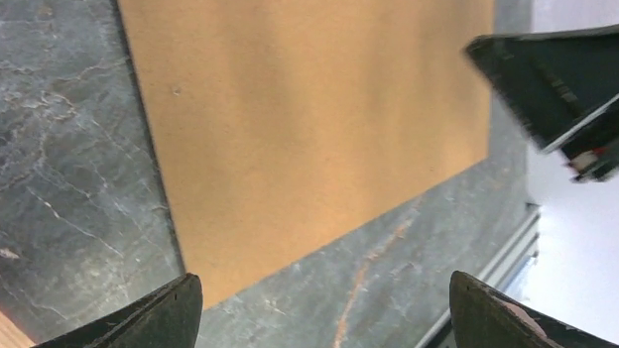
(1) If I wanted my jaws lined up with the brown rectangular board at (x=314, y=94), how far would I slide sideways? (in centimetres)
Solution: 0.5 to the left
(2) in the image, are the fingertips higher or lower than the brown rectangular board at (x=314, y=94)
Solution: lower
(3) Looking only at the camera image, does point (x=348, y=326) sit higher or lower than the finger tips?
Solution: lower
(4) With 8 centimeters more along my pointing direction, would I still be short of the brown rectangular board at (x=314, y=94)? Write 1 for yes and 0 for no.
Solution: 1
